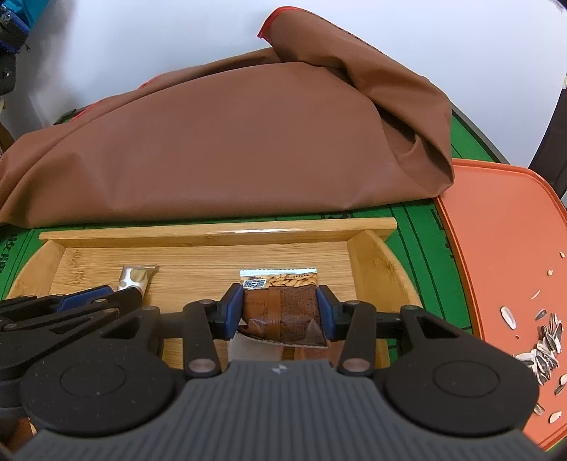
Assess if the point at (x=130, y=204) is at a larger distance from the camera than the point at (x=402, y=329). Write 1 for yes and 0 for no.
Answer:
1
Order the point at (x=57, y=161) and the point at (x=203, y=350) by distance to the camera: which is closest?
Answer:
The point at (x=203, y=350) is the nearer one.
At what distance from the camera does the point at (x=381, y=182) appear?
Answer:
Looks like 0.238 metres.
